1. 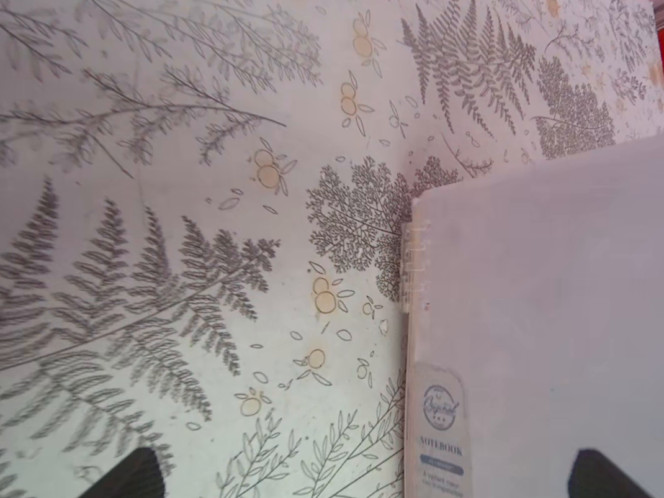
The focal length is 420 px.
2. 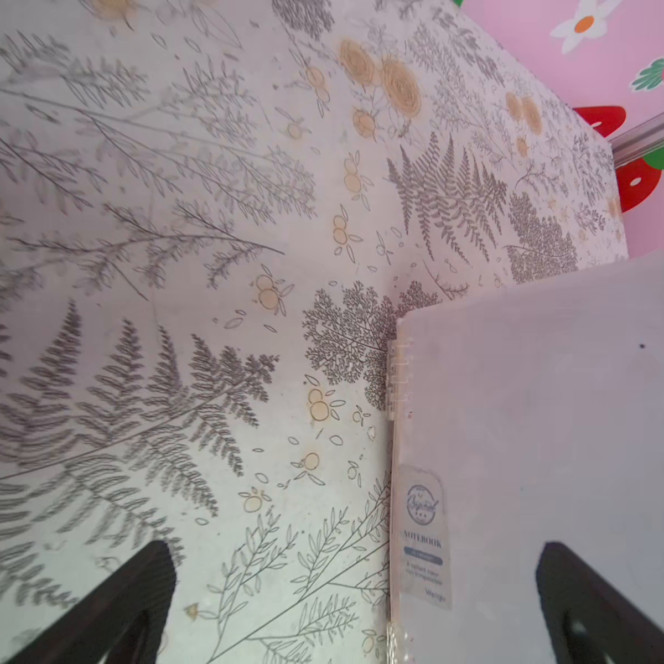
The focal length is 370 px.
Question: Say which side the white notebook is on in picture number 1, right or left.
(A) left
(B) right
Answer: B

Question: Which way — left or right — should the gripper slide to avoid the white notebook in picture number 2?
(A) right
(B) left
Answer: B

